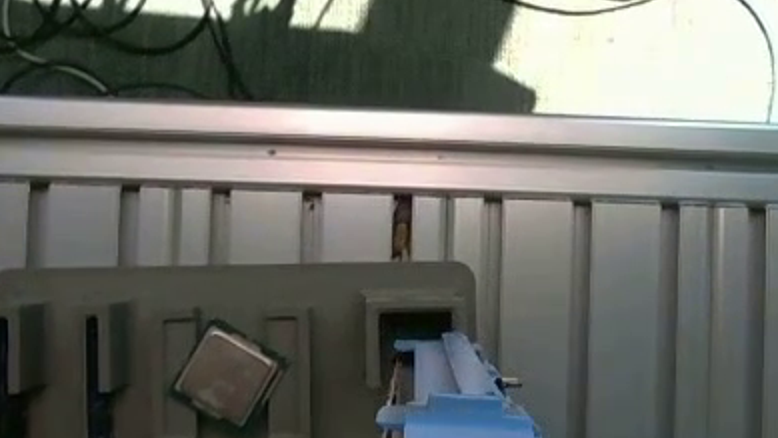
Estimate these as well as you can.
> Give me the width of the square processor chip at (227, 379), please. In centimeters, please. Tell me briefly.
Maybe 3.4 centimeters.
